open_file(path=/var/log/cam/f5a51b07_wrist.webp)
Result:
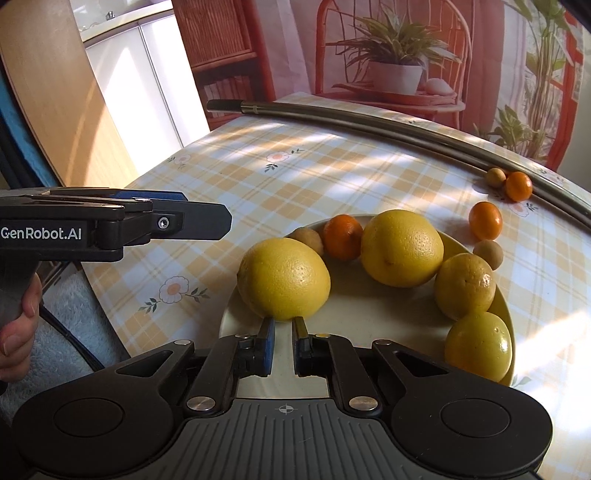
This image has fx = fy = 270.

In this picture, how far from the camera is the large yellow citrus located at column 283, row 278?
5.9 inches.
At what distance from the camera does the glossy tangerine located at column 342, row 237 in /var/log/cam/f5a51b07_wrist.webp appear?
7.6 inches.
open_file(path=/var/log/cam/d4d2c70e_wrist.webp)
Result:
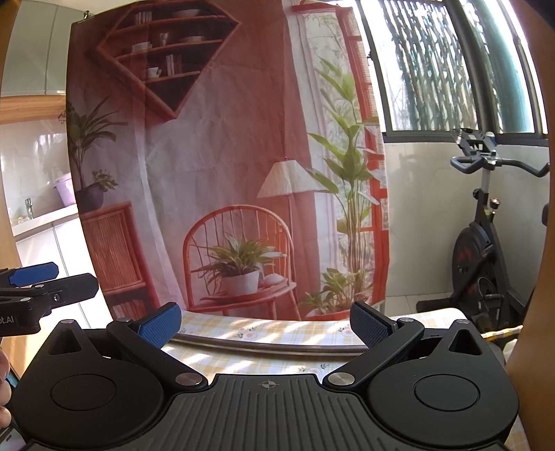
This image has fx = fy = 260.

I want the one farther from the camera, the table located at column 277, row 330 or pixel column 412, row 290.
Pixel column 412, row 290.
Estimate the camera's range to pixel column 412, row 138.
48.7 inches.
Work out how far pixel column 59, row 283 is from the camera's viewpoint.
5.2 inches.
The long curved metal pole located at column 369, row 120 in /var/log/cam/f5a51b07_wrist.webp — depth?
13.7 inches.
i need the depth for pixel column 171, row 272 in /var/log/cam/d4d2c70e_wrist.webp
33.3 inches.
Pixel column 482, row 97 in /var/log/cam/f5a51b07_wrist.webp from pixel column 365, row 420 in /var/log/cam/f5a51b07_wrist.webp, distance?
33.2 inches.
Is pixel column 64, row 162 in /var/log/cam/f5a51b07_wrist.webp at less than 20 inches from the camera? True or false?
False.
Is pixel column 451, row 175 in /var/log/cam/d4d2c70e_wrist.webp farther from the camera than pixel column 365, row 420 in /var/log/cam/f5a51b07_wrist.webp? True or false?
True.
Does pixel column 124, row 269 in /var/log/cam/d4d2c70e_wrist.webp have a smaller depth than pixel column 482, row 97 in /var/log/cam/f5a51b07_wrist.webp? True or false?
False.
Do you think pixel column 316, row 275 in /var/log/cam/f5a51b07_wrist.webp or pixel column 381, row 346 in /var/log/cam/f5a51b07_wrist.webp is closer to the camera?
Pixel column 381, row 346 in /var/log/cam/f5a51b07_wrist.webp.
